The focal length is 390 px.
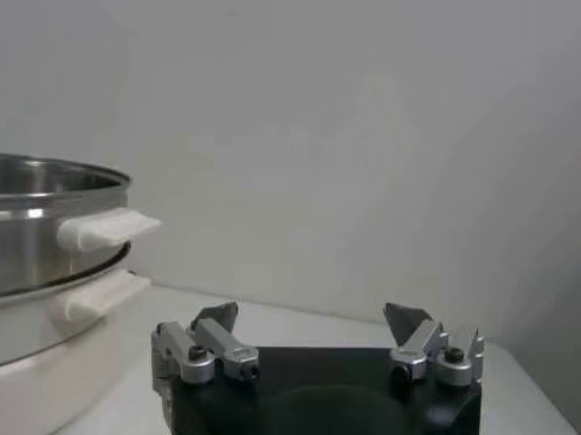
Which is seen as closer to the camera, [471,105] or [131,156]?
[471,105]

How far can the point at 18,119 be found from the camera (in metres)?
0.695

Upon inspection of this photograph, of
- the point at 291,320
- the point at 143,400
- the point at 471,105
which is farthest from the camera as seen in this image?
the point at 291,320

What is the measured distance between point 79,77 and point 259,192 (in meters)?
0.366

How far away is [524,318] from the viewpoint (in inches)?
24.12

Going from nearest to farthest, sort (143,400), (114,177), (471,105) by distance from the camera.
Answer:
(143,400) < (114,177) < (471,105)

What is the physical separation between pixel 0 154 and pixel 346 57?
484mm

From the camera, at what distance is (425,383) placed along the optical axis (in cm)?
14.3

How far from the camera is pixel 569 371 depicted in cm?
61.6

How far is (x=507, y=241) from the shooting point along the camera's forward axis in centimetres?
59.8

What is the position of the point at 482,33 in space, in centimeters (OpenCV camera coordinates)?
(27.8, -26.6, 56.5)

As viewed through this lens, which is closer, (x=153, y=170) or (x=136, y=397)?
(x=136, y=397)

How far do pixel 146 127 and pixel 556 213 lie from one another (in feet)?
2.190

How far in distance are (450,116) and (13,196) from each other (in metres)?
0.548

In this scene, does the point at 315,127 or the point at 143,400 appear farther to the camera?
the point at 315,127

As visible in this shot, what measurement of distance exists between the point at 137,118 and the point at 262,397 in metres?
0.630

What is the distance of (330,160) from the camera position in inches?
24.41

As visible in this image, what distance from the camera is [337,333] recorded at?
24.07 inches

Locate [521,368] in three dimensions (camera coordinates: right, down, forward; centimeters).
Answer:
(34.5, 22.6, 57.7)

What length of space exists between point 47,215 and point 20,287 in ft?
0.182

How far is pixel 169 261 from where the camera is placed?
2.254 ft

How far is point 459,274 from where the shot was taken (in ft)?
2.022

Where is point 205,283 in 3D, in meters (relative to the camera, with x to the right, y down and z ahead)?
(-0.148, 0.114, 0.683)
